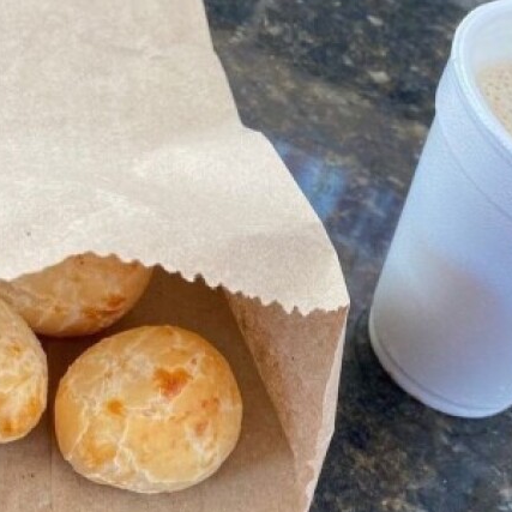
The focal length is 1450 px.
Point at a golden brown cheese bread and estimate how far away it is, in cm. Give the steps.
Location: (148, 410)
Opposite edges: (56, 425), (239, 396)
Size in the image = sqrt((239 - 56)^2 + (425 - 396)^2) = 185 px
Real size: about 5.3 cm
Depth = focal length * real size / size in the image = 1450 * 5.3 / 185 = 41.5 cm
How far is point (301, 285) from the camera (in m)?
0.384
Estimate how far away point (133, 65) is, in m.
0.440
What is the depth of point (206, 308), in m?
0.480
